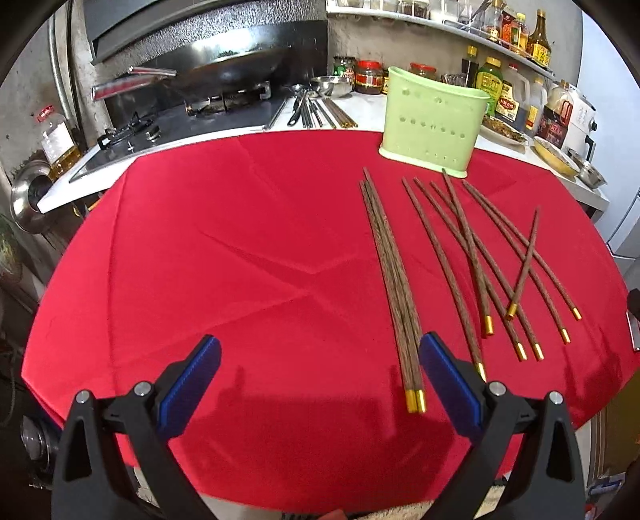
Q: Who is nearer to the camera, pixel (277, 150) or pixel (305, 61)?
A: Pixel (277, 150) sits closer.
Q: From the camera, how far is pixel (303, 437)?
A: Close to 13.3 cm.
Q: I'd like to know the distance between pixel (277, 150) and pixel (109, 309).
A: Somewhere around 31.8 cm.
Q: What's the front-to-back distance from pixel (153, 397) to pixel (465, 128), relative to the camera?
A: The gap is 18.7 cm.
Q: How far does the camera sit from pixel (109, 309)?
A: About 18.6 cm from the camera.
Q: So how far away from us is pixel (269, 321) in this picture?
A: Its depth is about 18.4 cm.
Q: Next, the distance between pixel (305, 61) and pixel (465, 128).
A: About 62.8 cm apart.
